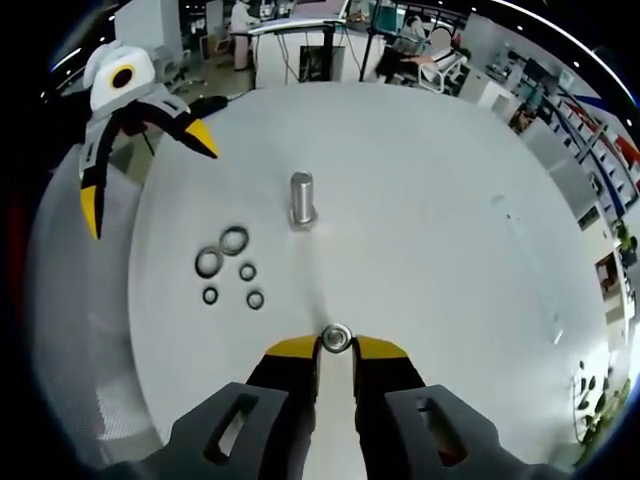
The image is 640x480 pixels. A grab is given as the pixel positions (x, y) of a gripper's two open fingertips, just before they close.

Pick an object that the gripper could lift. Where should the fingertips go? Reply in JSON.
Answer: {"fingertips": [[288, 219], [316, 183]]}

